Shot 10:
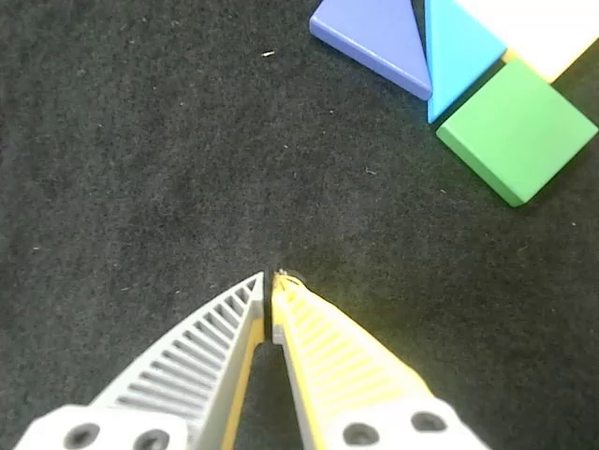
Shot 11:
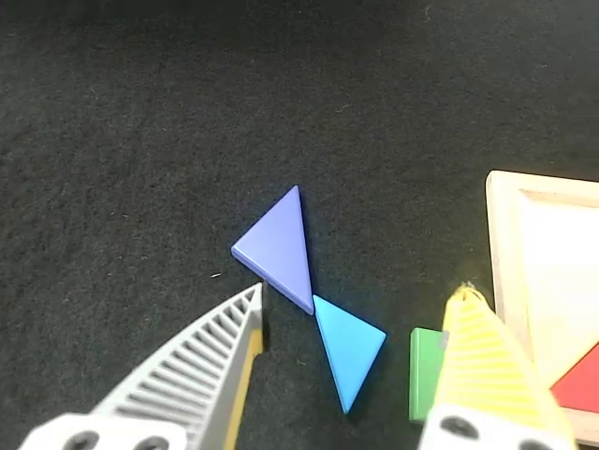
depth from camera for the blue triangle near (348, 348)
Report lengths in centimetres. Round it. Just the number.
17
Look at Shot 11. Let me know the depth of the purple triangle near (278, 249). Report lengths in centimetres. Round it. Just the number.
20
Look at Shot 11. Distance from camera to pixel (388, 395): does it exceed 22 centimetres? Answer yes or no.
no
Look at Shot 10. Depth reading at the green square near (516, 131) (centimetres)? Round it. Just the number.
13
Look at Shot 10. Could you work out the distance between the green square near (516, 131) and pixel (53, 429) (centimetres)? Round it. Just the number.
14
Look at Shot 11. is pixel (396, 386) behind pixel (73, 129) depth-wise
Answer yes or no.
no
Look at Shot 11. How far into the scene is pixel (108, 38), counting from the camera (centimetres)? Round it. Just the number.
29
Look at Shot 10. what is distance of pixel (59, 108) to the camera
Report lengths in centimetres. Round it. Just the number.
15
